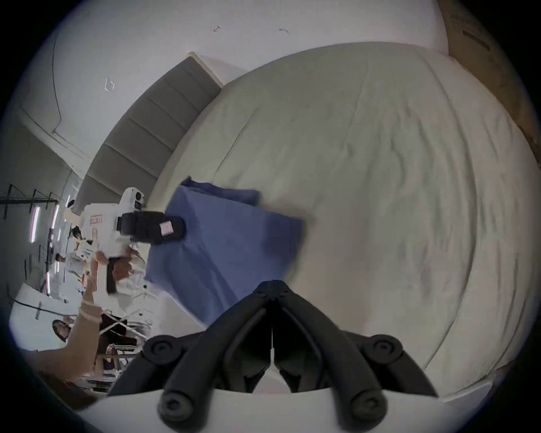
Q: Point x=261, y=115 — depth? Tell me briefly.
A: The camera is 36.9 centimetres from point x=261, y=115.
Q: I need the actual distance from point x=316, y=286 to point x=261, y=115, not the on-screen one. Tell me briefly.
A: It comes to 40.9 centimetres.
Q: Give the depth of point x=246, y=196 relative to the camera. Tell me briefly.
A: 26.7 centimetres from the camera.
Q: Point x=182, y=98 is how far from the camera? Tell me briefly.
A: 66.5 centimetres from the camera.
Q: Point x=325, y=136 is how far from the camera? Tell me briefly.
A: Around 24.1 centimetres.
Q: depth of point x=316, y=286
Tell me briefly.
A: Looks like 16.7 centimetres.
Q: I want to know how far point x=212, y=204 is from the camera. Tell me briefly.
A: Around 22.5 centimetres.
